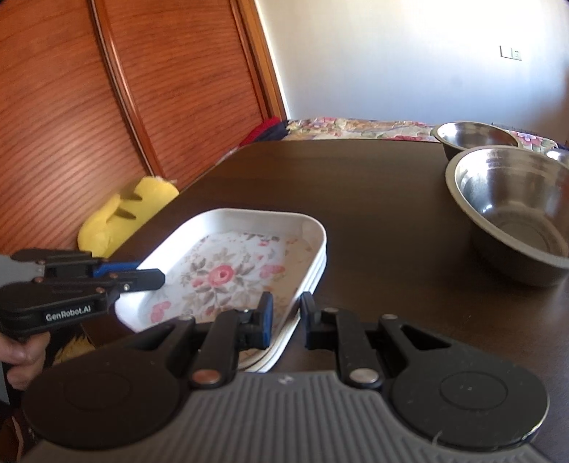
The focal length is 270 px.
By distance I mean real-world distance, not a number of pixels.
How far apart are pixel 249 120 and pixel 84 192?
856 mm

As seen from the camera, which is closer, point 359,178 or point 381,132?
point 359,178

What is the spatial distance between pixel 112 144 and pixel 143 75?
10.62 inches

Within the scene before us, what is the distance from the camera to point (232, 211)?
0.22 m

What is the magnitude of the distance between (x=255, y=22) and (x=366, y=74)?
1.05m

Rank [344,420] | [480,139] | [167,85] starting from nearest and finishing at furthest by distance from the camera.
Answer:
[344,420]
[480,139]
[167,85]

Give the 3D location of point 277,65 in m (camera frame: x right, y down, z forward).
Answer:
(-0.062, -1.473, 2.045)

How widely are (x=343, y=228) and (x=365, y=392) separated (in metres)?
0.22

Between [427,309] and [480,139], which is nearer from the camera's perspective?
[427,309]

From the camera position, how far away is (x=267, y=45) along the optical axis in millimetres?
1948

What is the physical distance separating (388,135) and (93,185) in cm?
123.9

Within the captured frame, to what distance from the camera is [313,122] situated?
1.41m

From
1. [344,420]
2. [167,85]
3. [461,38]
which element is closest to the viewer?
[344,420]

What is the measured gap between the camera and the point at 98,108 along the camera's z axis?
66.4 centimetres

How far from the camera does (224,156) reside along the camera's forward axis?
45.34 inches

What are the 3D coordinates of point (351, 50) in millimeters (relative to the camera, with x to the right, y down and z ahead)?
(509, -1398, 1682)

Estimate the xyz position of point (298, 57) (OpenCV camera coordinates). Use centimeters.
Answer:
(11.1, -146.7, 192.0)

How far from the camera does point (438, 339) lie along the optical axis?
0.221 feet

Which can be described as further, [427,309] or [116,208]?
[116,208]

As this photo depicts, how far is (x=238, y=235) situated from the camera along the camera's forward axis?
216 mm

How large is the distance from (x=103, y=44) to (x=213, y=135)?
0.63 m

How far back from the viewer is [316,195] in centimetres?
32.7

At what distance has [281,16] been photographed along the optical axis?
1719 millimetres
